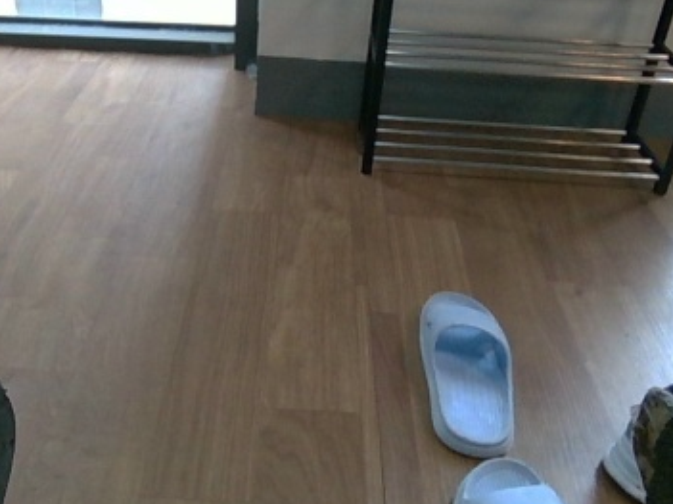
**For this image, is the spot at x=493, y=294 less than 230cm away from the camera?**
yes

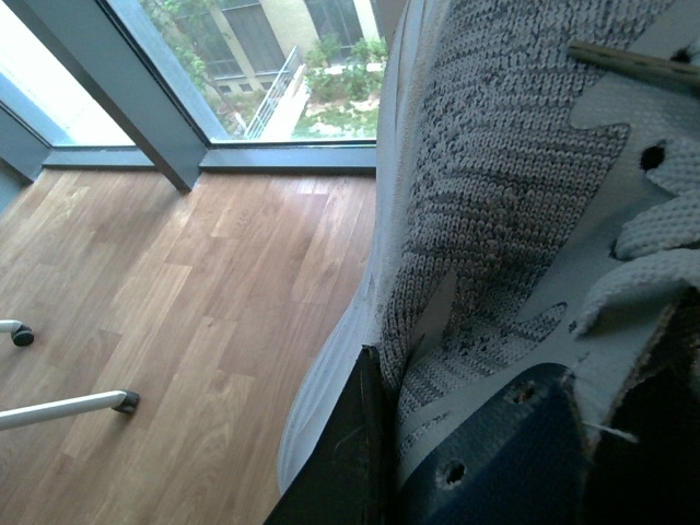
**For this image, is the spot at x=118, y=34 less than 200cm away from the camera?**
yes

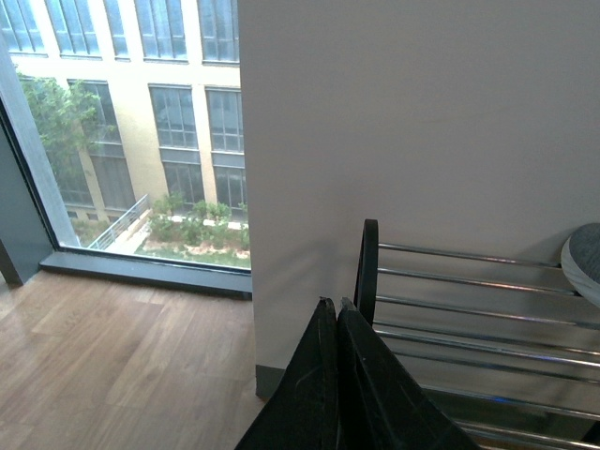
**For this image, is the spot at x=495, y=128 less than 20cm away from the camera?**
no

